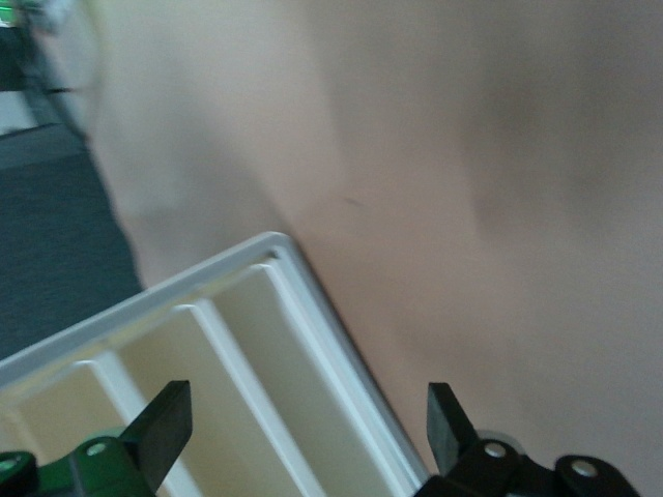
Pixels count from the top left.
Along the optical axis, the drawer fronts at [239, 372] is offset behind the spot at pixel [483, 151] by 8.3 cm.
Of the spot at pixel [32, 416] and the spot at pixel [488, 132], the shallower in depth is the spot at pixel [488, 132].
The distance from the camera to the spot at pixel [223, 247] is 42.0 cm.
